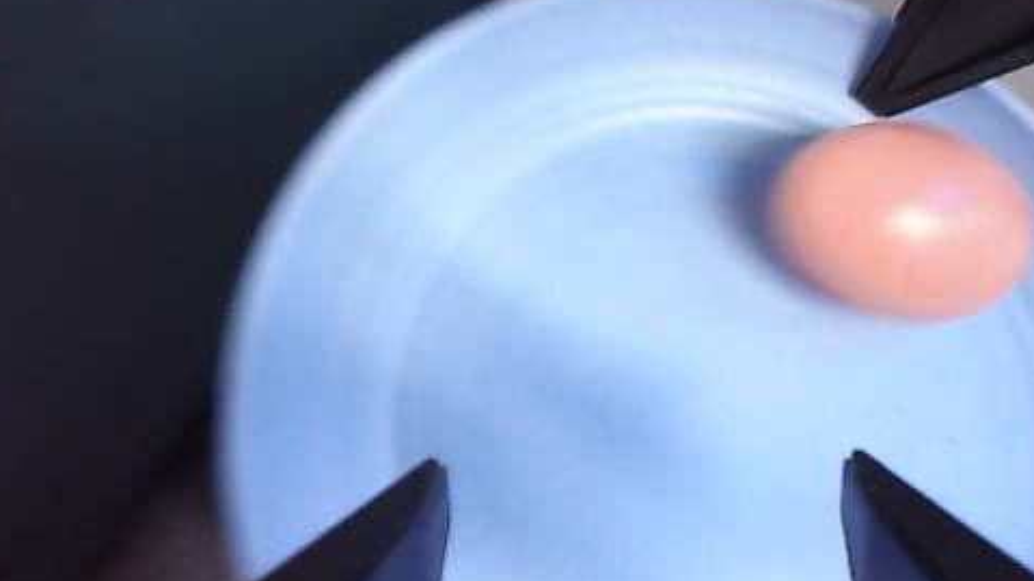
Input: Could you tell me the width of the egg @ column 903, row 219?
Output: 0.057 meters
